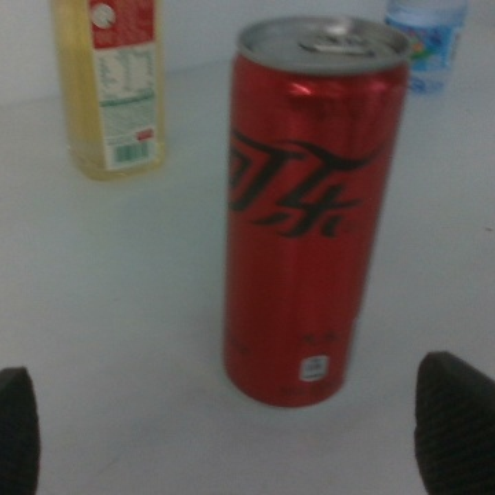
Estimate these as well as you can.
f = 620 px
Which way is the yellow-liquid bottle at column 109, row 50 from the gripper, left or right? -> left
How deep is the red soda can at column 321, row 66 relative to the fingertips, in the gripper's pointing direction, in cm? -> 8.3
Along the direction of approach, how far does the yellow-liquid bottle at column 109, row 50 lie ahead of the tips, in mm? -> 298
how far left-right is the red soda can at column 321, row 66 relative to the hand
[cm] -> right: 2.8
